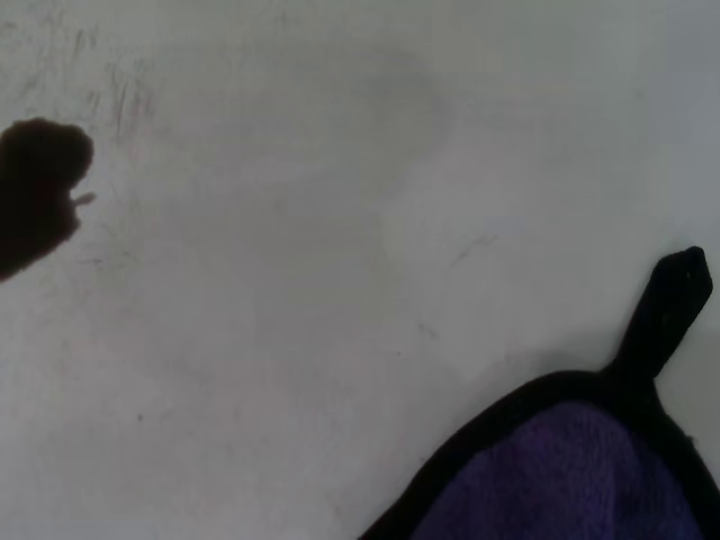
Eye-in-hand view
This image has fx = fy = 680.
What's the range from the camera to the point at column 145, row 173? Give it in inches. No need to be exact. Number only.
=> 9
is the point at column 573, row 273 closer than 7 in to the camera
=> no
what depth is the point at column 190, row 395 at
Give it in inches. No need to be exact. Number only.
=> 8
Need depth of the point at column 133, row 440 from the camera. Give it in inches. No need to be exact. Number only.
=> 8
